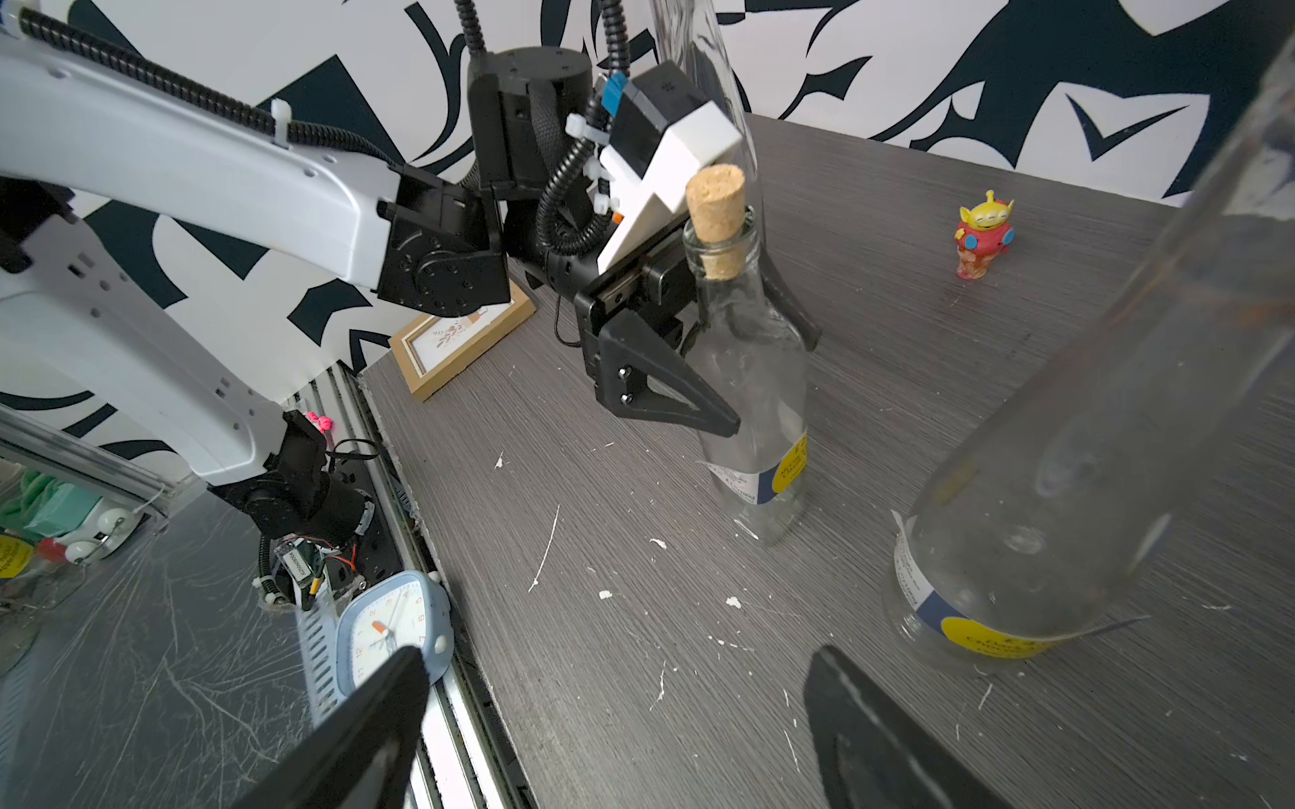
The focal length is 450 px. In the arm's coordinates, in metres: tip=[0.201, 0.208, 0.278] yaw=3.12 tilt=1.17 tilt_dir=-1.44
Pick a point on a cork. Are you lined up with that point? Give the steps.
Cork: pixel (713, 202)
Where the gripper would land, going straight down: (760, 760)
Gap right in the picture: about 0.035 m (measured in the arm's xy plane; from this camera angle, the point appears left of the landing spot)
Gap up in the picture: about 0.130 m
Picture right, in the arm's axes = (cos(yaw), sin(yaw)) = (cos(3.12), sin(3.12)) = (-1.000, 0.022)
Picture up, in the arm's axes = (-sin(yaw), cos(yaw)) = (-0.022, -1.000)
Move = gap right * picture right + gap up * picture up = 0.035 * (-1.000, 0.022) + 0.130 * (-0.022, -1.000) = (-0.038, -0.129) m
Goal = tip + move = (0.201, 0.208) + (-0.038, -0.129) = (0.163, 0.079) m
Length of the move = sqrt((-0.038)^2 + (-0.129)^2) = 0.134 m
Lined up (within 0.02 m)? 0.134 >= 0.02, so no
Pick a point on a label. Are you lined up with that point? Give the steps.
Label: pixel (767, 477)
Where the gripper would land, going straight down: (760, 760)
Gap right in the picture: about 0.036 m
Gap up in the picture: about 0.122 m
Picture right, in the arm's axes = (cos(yaw), sin(yaw)) = (cos(3.12), sin(3.12)) = (-1.000, 0.022)
Picture up, in the arm's axes = (-sin(yaw), cos(yaw)) = (-0.022, -1.000)
Move = gap right * picture right + gap up * picture up = 0.036 * (-1.000, 0.022) + 0.122 * (-0.022, -1.000) = (-0.039, -0.121) m
Goal = tip + move = (0.201, 0.208) + (-0.039, -0.121) = (0.162, 0.087) m
Length of the move = sqrt((-0.039)^2 + (-0.121)^2) = 0.127 m
Lined up (within 0.02 m)? 0.127 >= 0.02, so no
